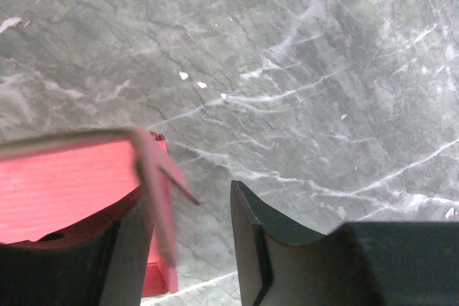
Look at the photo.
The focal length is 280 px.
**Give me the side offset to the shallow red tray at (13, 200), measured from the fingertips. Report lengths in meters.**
left 0.093 m

